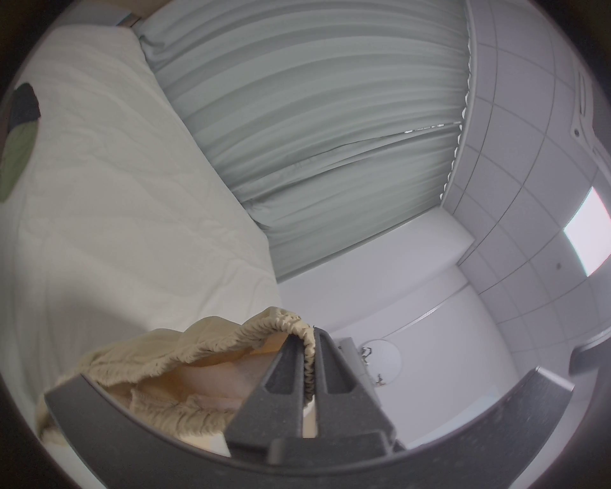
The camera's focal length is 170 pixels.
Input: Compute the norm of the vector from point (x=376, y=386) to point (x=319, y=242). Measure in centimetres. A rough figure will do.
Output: It's about 213 cm.
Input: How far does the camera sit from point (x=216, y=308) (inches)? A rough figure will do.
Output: Approximately 20 in.
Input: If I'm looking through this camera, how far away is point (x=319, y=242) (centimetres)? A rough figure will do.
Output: 192 cm, roughly.
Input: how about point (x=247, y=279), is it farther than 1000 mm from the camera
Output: No
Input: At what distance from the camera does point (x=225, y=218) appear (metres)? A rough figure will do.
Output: Roughly 0.89 m from the viewpoint.
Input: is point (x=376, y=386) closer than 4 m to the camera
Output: Yes
